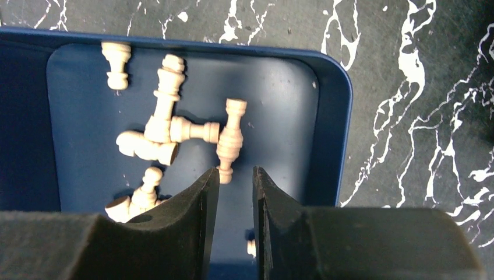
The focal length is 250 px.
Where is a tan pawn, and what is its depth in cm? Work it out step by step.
Position in the image: (230, 141)
Endpoints: (221, 183), (239, 99)
Size in the image = √((239 − 221)² + (183 − 99)²) = 86 px
Actual size ≈ 5.8 cm
Depth = focal length × actual size ÷ size in the image = 250 × 5.8 ÷ 86 = 16.9 cm
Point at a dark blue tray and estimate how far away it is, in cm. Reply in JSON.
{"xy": [66, 170], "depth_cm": 18.2}
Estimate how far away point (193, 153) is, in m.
0.181
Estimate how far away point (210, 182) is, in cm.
12.0
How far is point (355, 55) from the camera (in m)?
0.170
